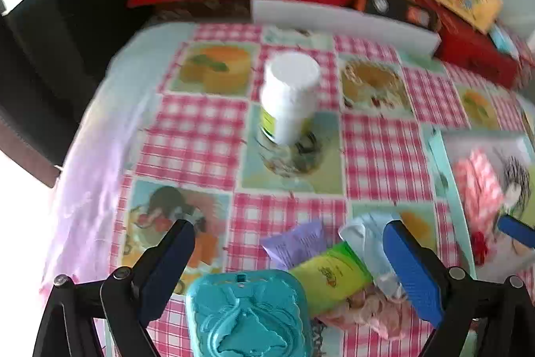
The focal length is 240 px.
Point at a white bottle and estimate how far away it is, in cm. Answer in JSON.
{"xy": [289, 100], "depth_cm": 21.8}
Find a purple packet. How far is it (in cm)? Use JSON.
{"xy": [289, 248], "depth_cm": 21.9}
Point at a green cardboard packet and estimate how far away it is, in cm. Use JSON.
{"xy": [333, 275], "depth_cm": 18.4}
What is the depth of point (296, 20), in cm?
42.4
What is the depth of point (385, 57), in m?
0.38
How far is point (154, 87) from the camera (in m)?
0.31
